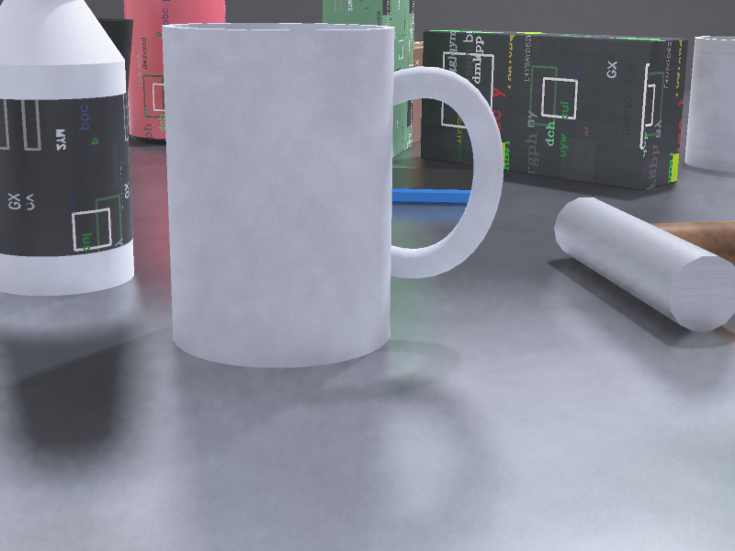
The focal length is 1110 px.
- lens-to-mug near [299, 187] distance: 0.323 metres.
- lens-to-box near [565, 104] distance: 0.669 metres.
- lens-to-point at [247, 134] distance: 0.319 metres.
